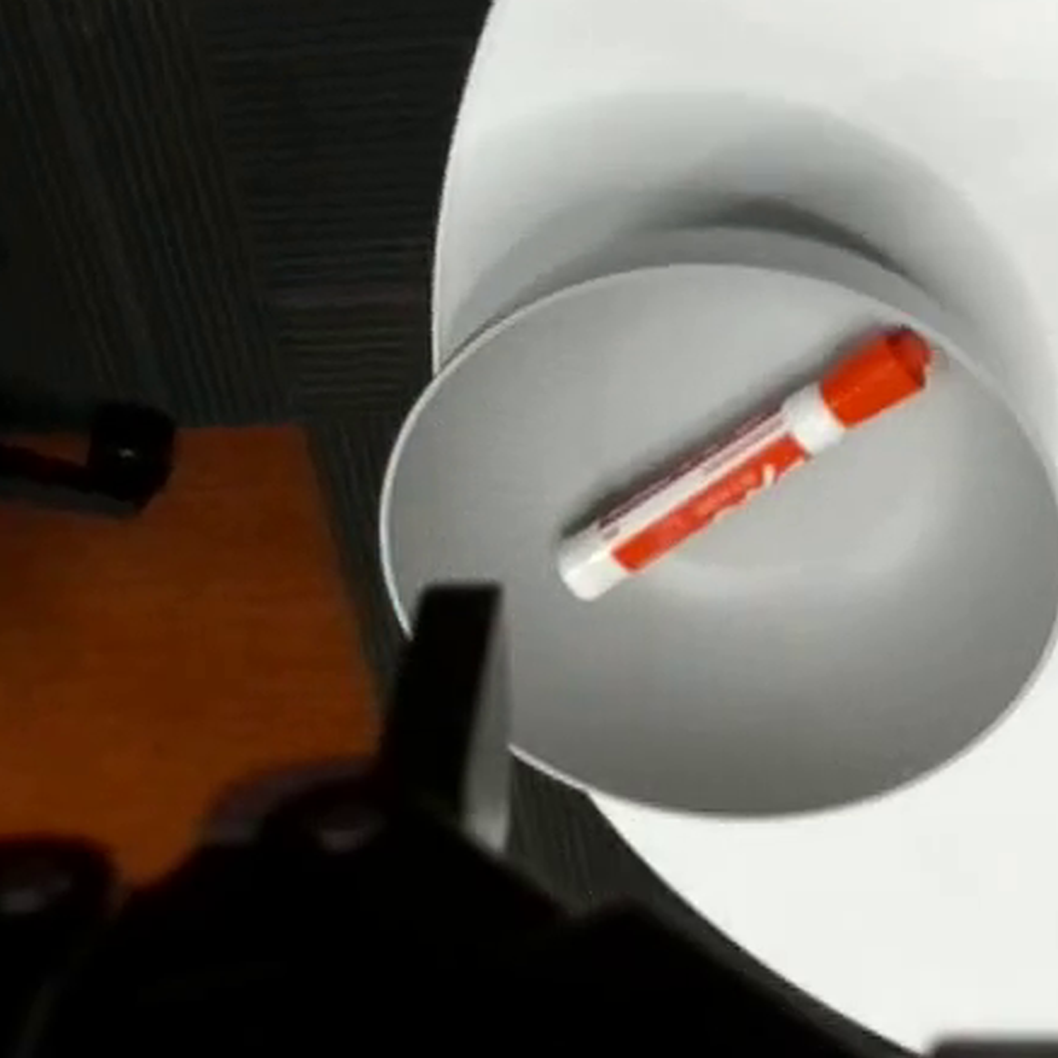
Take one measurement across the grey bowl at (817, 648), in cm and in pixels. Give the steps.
Physical size ≈ 16.2 cm
Edges: (525, 305), (940, 763)
Apparent size = √((940 - 525)² + (763 - 305)²) = 618 px
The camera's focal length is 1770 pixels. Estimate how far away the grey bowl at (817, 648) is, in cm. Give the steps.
Distance from the camera = focal length · physical size / apparent size = 1770 · 16.2 / 618 = 46.4 cm
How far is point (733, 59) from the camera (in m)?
0.434
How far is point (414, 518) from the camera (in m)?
0.449
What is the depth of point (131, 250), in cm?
133.1
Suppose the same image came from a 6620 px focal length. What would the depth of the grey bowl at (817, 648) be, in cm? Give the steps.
Distance from the camera = focal length · physical size / apparent size = 6620 · 16.2 / 618 = 173.5 cm
